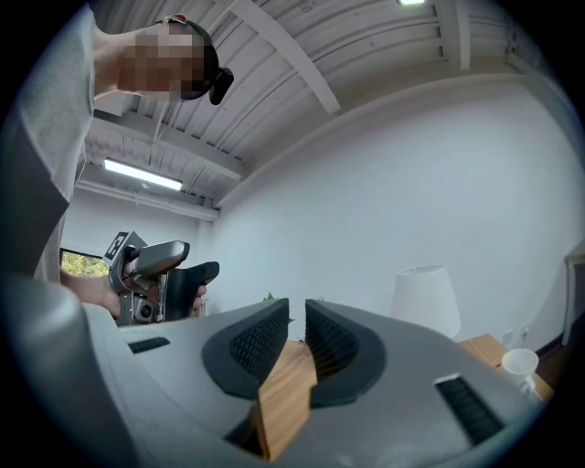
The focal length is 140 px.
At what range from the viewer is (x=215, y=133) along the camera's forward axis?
1576 millimetres

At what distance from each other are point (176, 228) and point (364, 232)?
3.784m

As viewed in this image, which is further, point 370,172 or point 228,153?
point 228,153

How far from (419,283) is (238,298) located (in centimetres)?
230.1

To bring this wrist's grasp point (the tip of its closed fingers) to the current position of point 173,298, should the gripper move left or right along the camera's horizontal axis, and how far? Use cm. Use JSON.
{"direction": "left", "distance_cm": 17.4}

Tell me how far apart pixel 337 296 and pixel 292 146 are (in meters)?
1.684

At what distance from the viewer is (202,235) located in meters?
3.024

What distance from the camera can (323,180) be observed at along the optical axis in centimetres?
129.8

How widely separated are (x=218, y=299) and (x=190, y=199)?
2.538 meters

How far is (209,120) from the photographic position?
135.7cm

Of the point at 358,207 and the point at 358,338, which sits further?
the point at 358,207

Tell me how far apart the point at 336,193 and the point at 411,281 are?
1030mm

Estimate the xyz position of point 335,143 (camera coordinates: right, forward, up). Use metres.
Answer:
(0.421, 1.255, 0.922)

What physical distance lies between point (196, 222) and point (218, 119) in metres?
2.617

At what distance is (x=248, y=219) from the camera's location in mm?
2082

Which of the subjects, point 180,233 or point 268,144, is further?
point 180,233

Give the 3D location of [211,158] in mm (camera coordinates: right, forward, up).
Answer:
(-1251, 1763, 1113)

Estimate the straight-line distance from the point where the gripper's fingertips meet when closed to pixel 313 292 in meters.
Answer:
1.218

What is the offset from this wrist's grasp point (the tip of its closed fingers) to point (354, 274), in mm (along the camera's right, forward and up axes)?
(472, 891, -278)

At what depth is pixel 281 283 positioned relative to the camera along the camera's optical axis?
1.465 metres

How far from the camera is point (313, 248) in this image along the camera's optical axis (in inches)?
50.19

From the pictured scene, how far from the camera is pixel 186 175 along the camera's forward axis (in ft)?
7.820

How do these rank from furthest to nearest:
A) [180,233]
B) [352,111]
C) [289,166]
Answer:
[180,233]
[289,166]
[352,111]

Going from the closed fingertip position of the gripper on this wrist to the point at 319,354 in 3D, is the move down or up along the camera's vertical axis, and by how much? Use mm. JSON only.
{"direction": "down", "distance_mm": 36}

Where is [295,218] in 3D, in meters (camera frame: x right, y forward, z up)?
(0.015, 1.470, 0.141)

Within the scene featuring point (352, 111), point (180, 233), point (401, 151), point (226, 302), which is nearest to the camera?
point (401, 151)

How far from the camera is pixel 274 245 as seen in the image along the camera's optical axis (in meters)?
1.622
